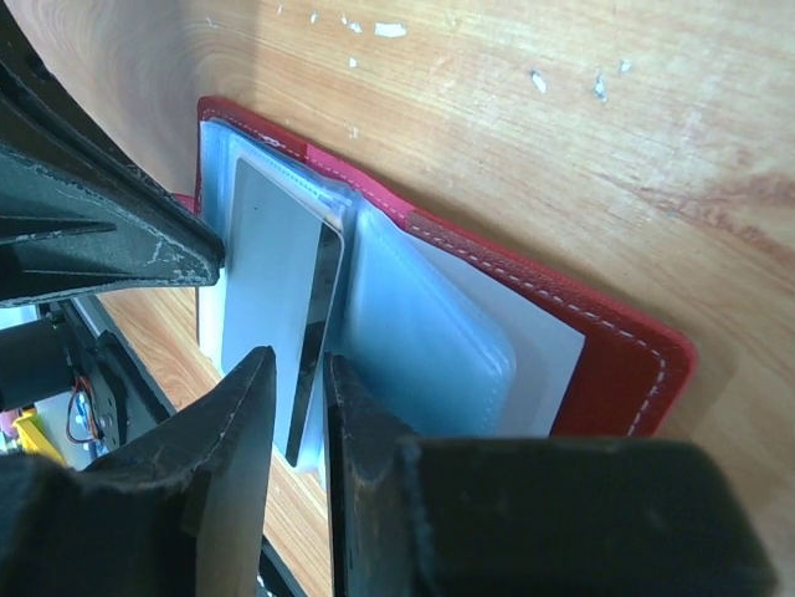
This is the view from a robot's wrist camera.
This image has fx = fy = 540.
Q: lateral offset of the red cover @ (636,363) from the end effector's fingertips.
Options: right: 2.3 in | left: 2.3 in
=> right: 2.3 in
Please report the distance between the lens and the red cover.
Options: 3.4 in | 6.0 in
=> 3.4 in
